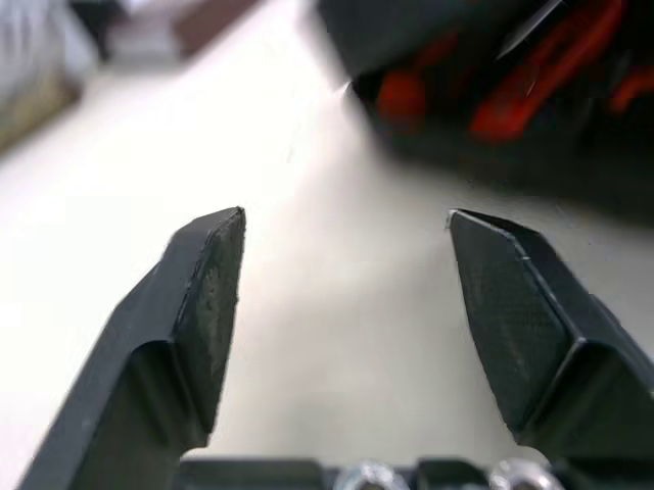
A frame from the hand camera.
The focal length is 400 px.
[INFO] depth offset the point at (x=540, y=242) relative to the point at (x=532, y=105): -7.1 cm.
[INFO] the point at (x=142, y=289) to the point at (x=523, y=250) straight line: 6.3 cm.
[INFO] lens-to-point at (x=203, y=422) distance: 6.7 cm.
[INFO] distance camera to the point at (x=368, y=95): 16.9 cm.
